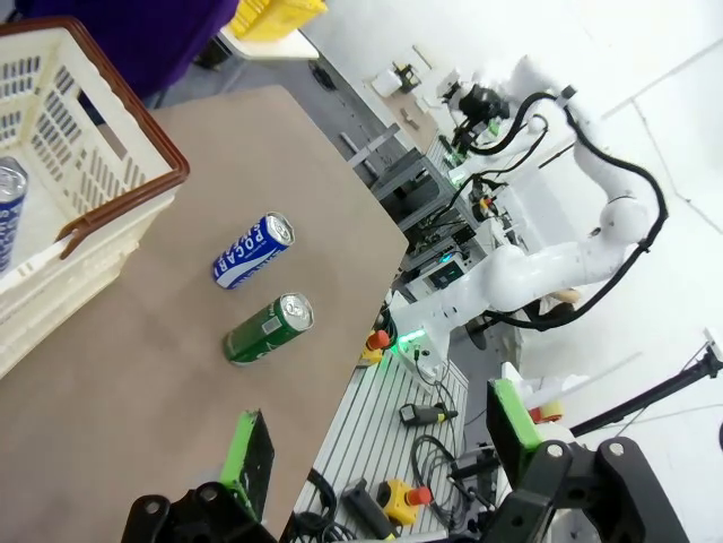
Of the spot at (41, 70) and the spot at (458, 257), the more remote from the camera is the spot at (458, 257).
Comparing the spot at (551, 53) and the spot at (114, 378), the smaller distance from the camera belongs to the spot at (114, 378).
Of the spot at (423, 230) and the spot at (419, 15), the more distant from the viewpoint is the spot at (419, 15).
